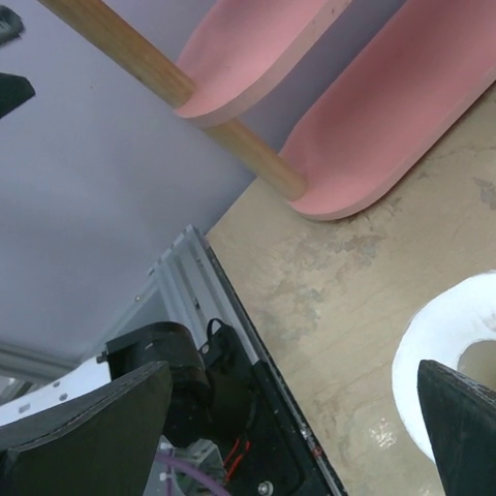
<question>How far forward, along the gripper's axis, is the wooden post at (93,20) from the tips of the jaws in cm? A rough figure will do. Use a full sentence.</question>
<answer>Depth-wise, along the approach, the wooden post at (93,20) lies in front of the fingers by 27cm.</answer>
<question>Estimate the left/right move needed to align the gripper with the wooden post at (93,20). (in cm) A rough figure will do. Use a full sentence.</question>
<answer>The lateral shift required before the jaws line up with the wooden post at (93,20) is 14cm left.</answer>
